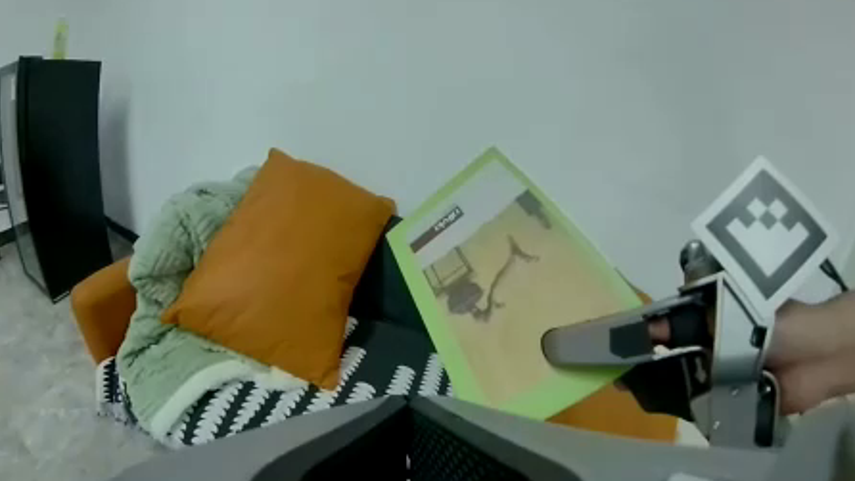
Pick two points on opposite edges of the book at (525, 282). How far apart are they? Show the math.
True size ≈ 15.6 cm
Edges: (443, 359), (581, 231)
Apparent size = √((581 − 443)² + (359 − 231)²) = 188 px
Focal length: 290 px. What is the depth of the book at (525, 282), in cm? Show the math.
Distance from the camera = focal length × true size ÷ apparent size = 290 × 15.6 ÷ 188 = 24.1 cm
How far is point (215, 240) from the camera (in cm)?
57.6
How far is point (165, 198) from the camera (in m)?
1.114
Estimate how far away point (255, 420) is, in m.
0.470
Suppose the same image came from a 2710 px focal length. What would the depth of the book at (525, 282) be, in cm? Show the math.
Distance from the camera = focal length × true size ÷ apparent size = 2710 × 15.6 ÷ 188 = 224.9 cm
